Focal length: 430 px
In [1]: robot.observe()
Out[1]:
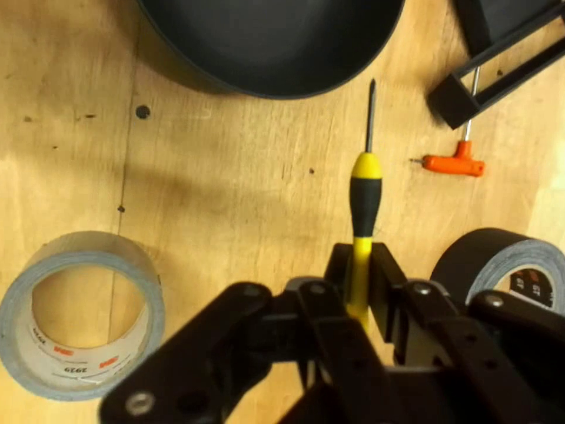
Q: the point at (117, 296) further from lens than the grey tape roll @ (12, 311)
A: yes
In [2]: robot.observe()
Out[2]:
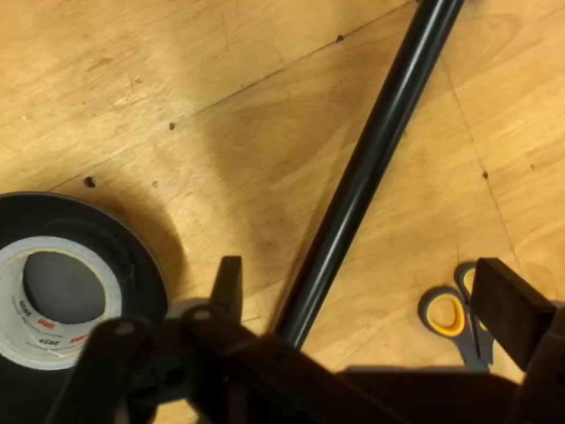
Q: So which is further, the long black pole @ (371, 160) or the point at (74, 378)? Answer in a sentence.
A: My answer is the long black pole @ (371, 160).
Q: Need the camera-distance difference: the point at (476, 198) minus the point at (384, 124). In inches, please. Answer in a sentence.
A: That's about 2.6 in.
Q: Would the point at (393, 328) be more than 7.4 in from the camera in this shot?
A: yes
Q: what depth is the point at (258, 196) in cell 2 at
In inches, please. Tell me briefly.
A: 13.8 in from the camera.
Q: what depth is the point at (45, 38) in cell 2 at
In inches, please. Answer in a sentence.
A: It's 12.2 in away.
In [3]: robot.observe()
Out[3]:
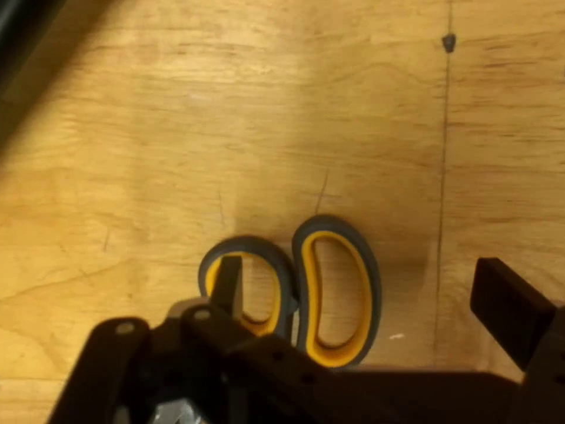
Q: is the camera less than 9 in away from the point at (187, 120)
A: yes
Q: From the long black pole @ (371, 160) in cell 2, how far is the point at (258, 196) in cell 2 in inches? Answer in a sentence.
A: It's about 3.8 in.
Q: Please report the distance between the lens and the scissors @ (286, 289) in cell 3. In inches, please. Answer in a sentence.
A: Its depth is about 7.1 in.
